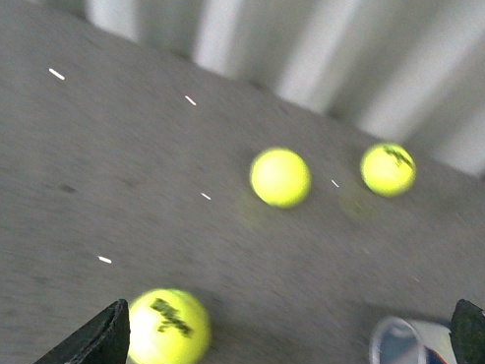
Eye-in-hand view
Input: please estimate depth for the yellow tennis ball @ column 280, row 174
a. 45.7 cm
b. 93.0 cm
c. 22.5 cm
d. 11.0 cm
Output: a
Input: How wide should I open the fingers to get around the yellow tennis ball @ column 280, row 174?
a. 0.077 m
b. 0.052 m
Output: a
